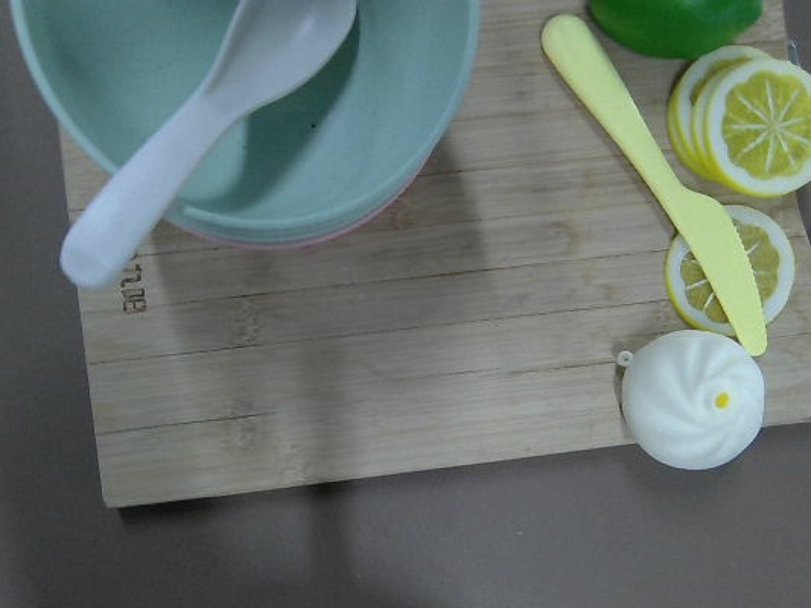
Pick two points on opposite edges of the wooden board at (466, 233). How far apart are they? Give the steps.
Actual size ≈ 24.0 cm
Edge pixels: (131, 275), (660, 209)
Apparent size = √((660 − 131)² + (275 − 209)²) = 533 px
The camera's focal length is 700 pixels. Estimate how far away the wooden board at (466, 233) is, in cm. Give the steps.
Distance = focal length × actual size / apparent size = 700 × 24.0 / 533 = 31.5 cm
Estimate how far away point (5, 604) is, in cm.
31.6
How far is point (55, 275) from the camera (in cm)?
31.8
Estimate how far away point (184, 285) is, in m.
0.312
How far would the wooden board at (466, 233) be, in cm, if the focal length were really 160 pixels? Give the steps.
Distance = focal length × actual size / apparent size = 160 × 24.0 / 533 = 7.2 cm
